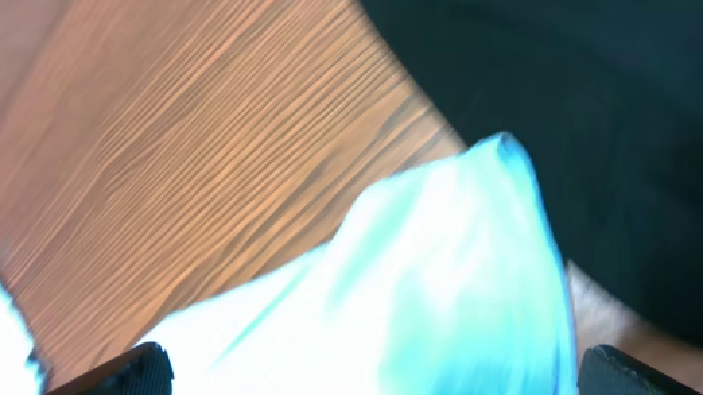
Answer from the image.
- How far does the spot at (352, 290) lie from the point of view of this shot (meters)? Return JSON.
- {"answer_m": 0.178}
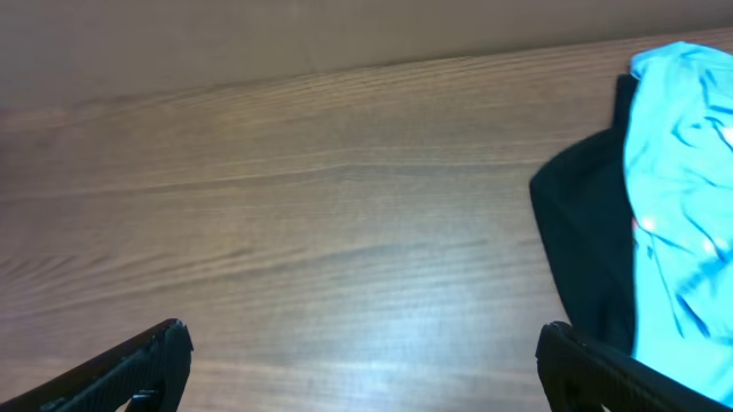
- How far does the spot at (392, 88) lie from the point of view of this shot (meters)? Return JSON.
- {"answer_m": 0.487}
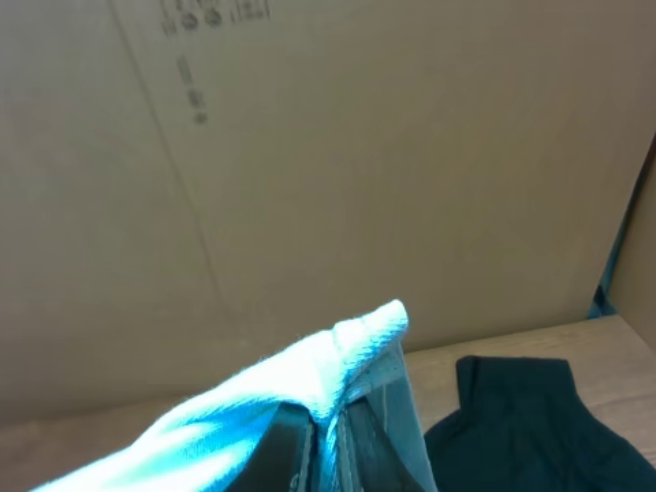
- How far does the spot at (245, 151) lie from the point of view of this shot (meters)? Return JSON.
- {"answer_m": 0.542}
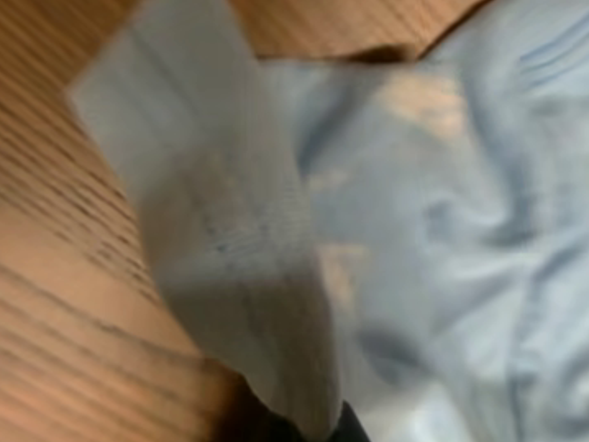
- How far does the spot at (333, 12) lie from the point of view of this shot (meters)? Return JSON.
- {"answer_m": 0.123}
